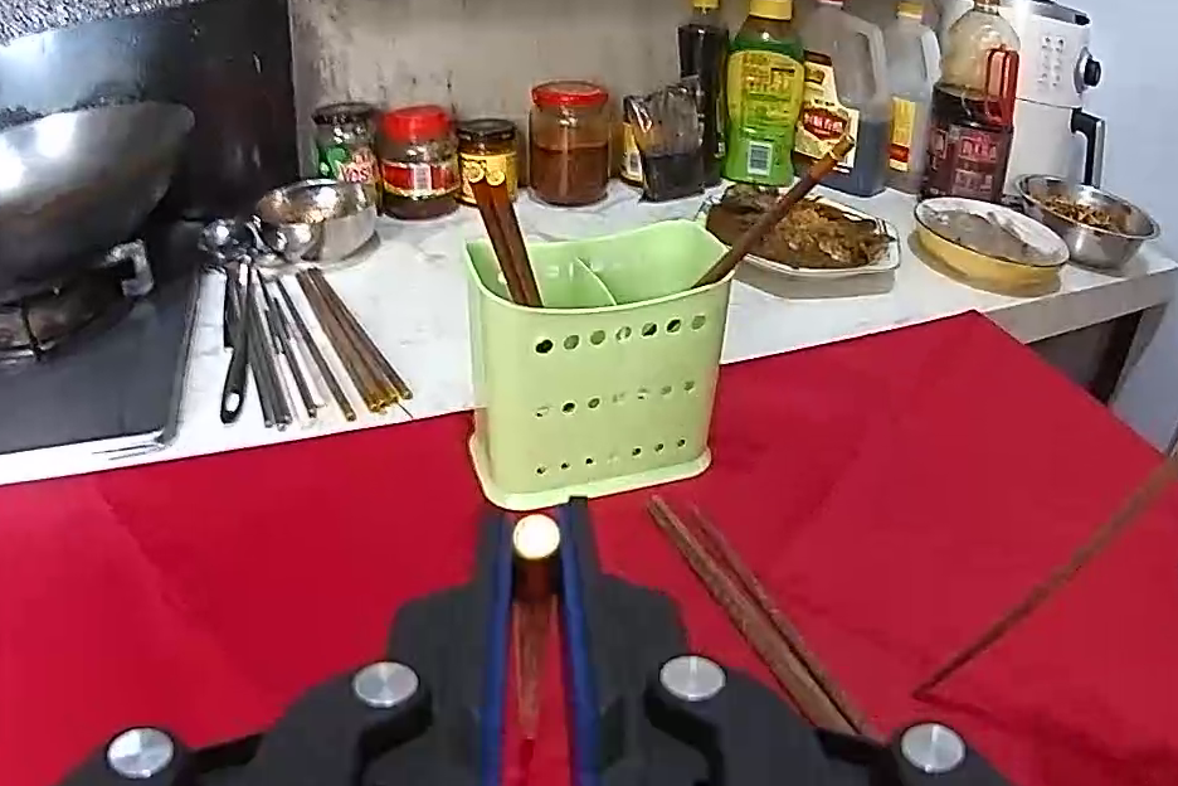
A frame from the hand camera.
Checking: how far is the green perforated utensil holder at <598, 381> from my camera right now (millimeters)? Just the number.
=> 414
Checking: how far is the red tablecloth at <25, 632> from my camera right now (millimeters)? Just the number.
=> 340
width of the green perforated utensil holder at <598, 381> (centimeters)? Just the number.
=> 14.1
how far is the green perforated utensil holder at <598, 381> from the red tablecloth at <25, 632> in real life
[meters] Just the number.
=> 0.350
